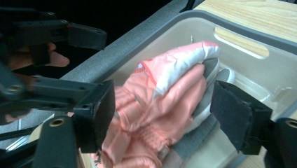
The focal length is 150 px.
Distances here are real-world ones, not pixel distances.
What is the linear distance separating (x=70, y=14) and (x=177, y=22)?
104.9 cm

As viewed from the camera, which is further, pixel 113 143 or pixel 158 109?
pixel 158 109

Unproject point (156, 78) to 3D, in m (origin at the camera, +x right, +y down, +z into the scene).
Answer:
(0.009, -0.005, 0.162)

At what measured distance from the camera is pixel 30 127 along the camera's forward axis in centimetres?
111.7

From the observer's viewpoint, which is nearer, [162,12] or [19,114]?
[19,114]

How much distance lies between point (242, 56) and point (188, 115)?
13.0 centimetres

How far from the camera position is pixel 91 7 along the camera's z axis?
43.42 inches

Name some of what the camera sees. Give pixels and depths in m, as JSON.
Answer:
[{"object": "gloves", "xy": [157, 105], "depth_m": 0.154}, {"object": "bin", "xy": [246, 28], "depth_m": 0.188}]

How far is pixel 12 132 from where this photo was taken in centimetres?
107.6

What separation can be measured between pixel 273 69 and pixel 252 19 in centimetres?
16.9

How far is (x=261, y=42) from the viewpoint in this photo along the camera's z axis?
181mm

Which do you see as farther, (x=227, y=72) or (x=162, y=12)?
(x=162, y=12)

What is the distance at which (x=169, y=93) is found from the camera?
0.160 m

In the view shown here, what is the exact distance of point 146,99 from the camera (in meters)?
0.152

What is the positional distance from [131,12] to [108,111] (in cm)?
141.2

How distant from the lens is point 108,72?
0.768 feet

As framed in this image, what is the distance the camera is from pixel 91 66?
1.355 metres

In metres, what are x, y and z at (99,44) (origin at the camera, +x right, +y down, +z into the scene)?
(-0.060, -0.048, 0.185)
